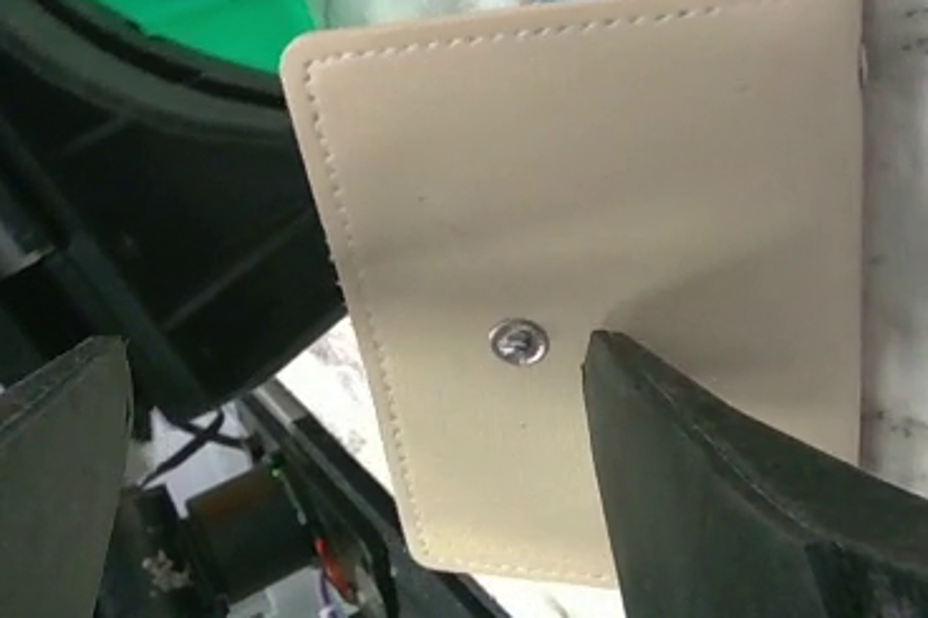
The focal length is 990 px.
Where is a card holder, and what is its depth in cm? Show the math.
Location: (626, 155)
Edges: (337, 260), (861, 251)
Apparent size = √((861 − 337)² + (260 − 251)²) = 524 px
Real size ≈ 7.9 cm
Depth = focal length × real size / apparent size = 990 × 7.9 / 524 = 14.9 cm
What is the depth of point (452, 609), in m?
0.410
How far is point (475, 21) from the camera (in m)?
0.139
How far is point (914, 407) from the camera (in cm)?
15.2
